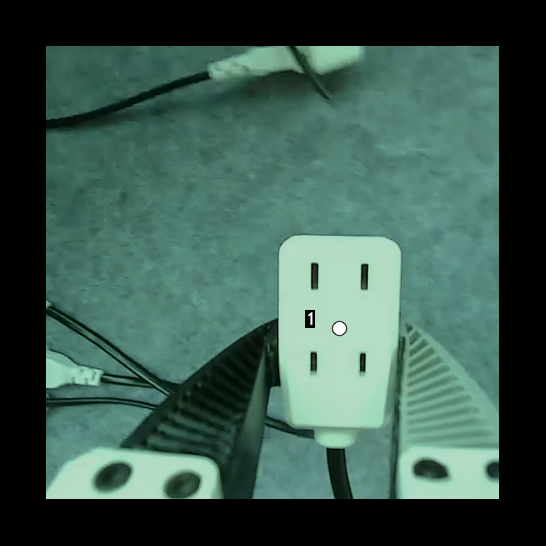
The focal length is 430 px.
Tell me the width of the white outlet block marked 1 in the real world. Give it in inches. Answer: 1.3
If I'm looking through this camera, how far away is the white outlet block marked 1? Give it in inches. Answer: 4.6
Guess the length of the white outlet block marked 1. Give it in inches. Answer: 2.4
